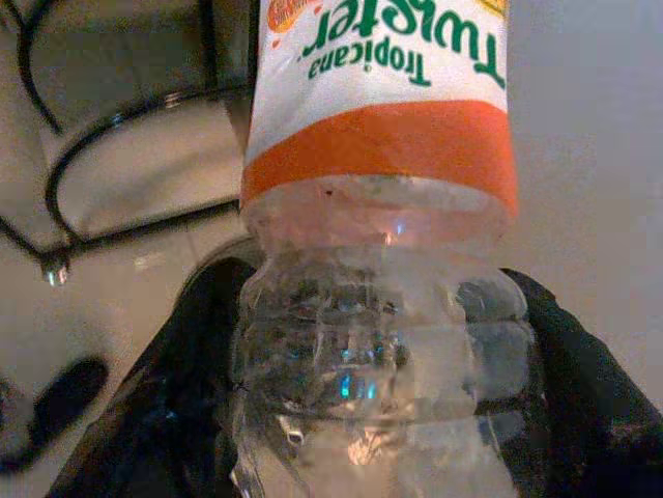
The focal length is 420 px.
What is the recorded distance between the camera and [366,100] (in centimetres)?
6.9

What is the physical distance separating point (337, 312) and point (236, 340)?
19 mm

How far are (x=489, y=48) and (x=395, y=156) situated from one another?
0.029 metres

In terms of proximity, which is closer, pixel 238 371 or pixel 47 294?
pixel 238 371

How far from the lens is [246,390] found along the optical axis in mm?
69

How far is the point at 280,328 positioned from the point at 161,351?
0.064ft

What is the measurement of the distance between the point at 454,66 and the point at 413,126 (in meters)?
0.014

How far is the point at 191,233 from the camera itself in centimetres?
74.2

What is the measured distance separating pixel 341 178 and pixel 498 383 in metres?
0.041

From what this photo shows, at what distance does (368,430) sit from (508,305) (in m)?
0.031

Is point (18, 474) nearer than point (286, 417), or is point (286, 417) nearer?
point (286, 417)

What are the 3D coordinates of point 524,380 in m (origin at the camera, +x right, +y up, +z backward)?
(0.032, -0.022, -0.069)

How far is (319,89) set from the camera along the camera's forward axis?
73 millimetres

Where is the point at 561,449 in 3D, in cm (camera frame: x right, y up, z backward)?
(3.6, -3.2, -6.5)

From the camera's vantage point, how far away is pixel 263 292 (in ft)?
0.241

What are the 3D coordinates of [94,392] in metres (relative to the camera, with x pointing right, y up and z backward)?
(-0.350, -0.219, -0.618)

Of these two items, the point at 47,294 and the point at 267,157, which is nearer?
the point at 267,157

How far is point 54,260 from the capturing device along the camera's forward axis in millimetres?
669

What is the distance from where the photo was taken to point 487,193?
2.79 inches

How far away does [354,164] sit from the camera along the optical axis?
0.067 m

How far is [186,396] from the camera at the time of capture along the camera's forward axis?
0.217ft
